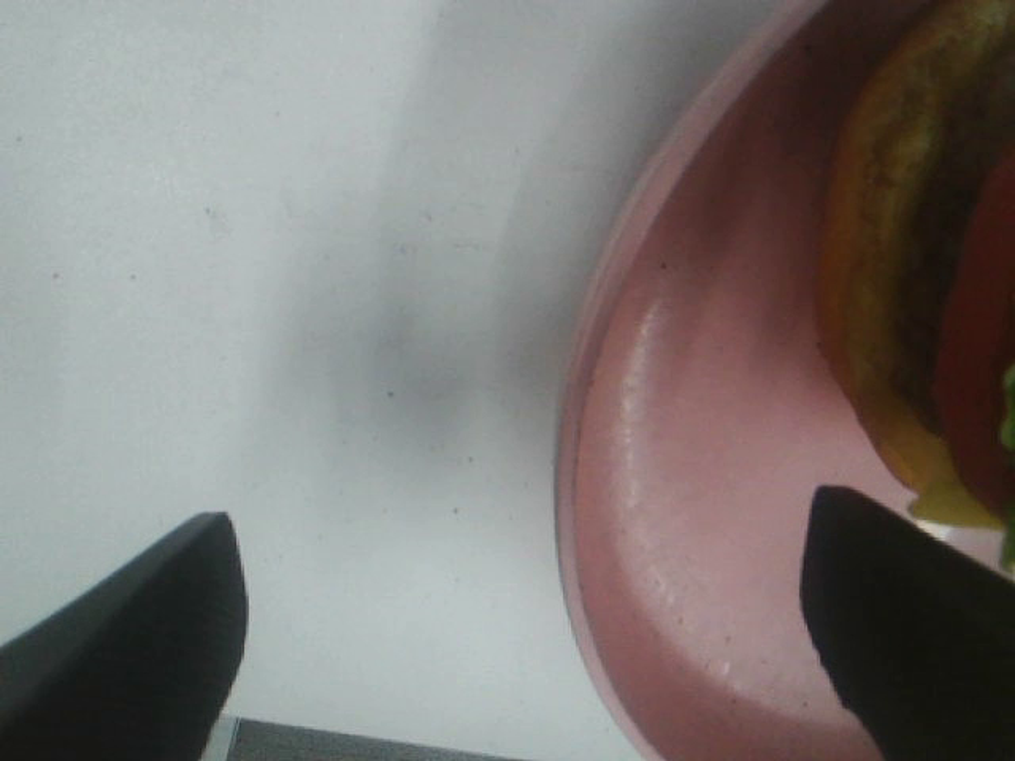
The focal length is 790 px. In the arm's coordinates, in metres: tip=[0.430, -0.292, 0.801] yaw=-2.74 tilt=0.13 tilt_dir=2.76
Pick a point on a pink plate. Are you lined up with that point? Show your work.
Pink plate: at (706, 420)
Where the gripper would land: (487, 423)
Offset right in the picture ≈ 0.044 m
Offset up in the picture ≈ 0.000 m
Picture right, in the arm's axes = (cos(yaw), sin(yaw)) = (cos(-2.74), sin(-2.74)) = (-0.920, -0.391)
Picture up, in the arm's axes = (-sin(yaw), cos(yaw)) = (0.391, -0.920)
Move = offset right * picture right + offset up * picture up = 0.044 * (-0.920, -0.391) + 0.000 * (0.391, -0.920) = (-0.040, -0.017) m
New position = tip + move = (0.430, -0.292) + (-0.040, -0.017) = (0.390, -0.309) m
Length of the move = sqrt((-0.040)^2 + (-0.017)^2) = 0.043 m
Lined up (within 0.02 m)? 0.043 >= 0.02, so no
